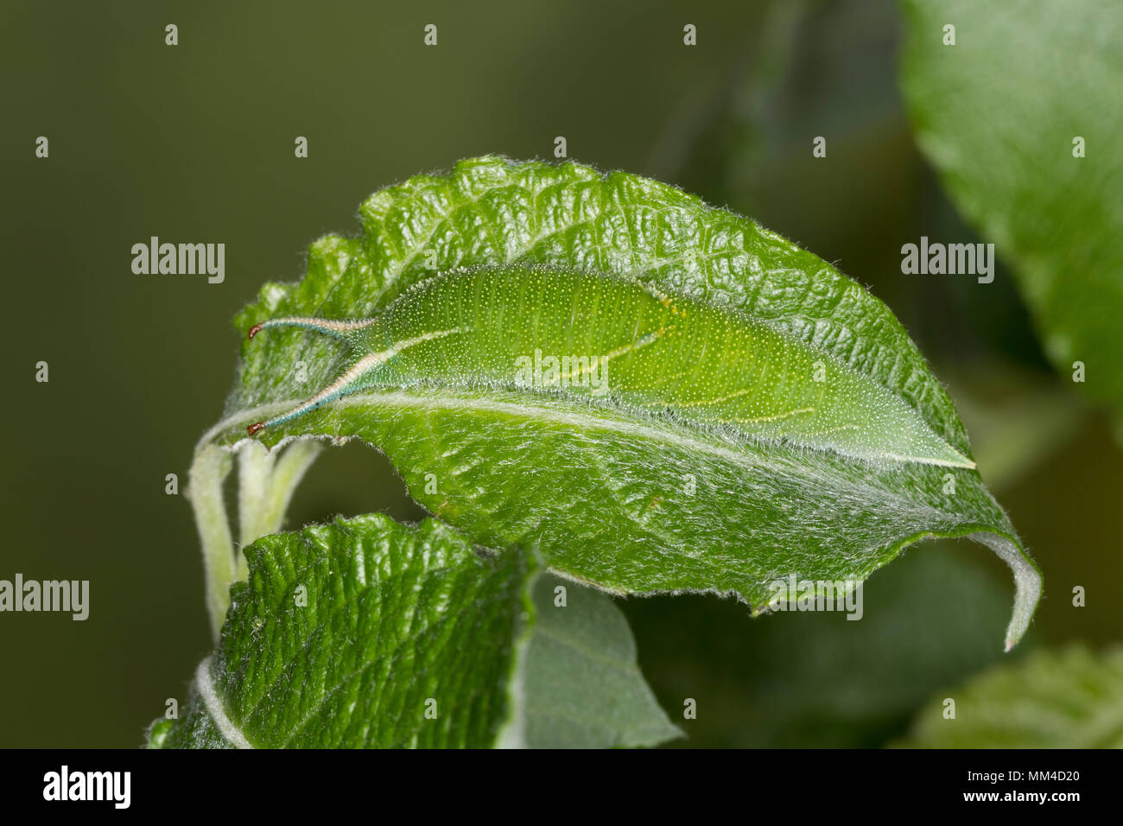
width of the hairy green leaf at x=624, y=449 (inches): 0.8
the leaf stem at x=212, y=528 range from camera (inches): 3.3
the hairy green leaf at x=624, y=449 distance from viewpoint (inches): 3.0
